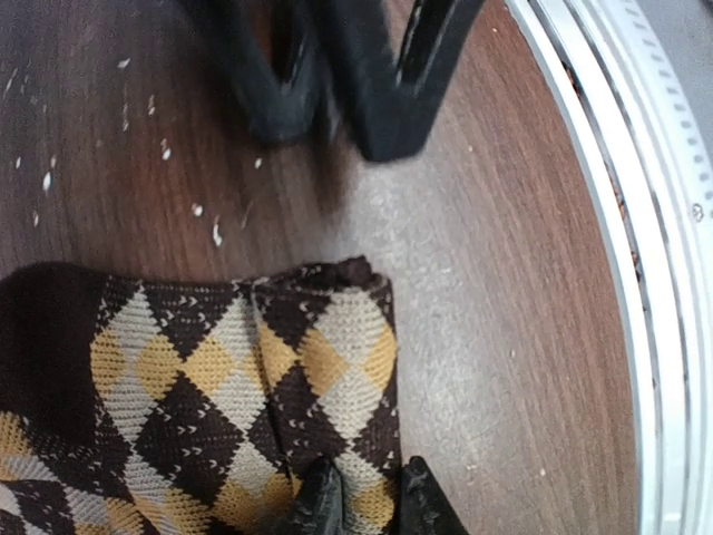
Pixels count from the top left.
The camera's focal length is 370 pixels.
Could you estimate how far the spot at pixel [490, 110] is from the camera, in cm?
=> 12.0cm
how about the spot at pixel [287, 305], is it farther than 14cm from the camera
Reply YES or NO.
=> NO
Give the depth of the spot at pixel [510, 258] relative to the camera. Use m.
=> 0.118m
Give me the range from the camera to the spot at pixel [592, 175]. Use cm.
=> 13.1cm
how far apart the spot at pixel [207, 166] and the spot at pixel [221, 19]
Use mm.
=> 41mm
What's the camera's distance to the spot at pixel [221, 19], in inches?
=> 2.8in
